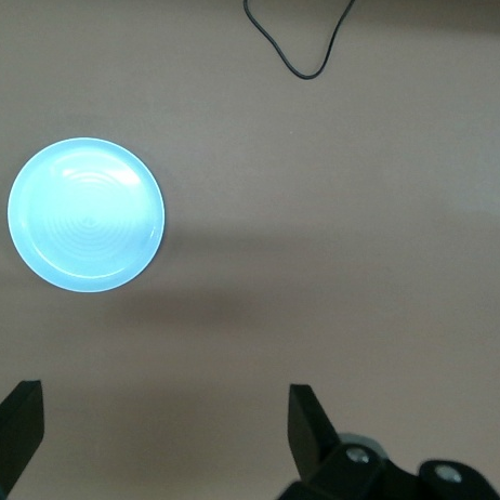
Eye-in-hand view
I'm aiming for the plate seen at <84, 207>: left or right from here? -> Left
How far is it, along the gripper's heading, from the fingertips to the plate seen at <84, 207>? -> 36 cm
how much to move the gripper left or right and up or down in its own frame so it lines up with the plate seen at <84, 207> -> Left 12 cm, up 6 cm
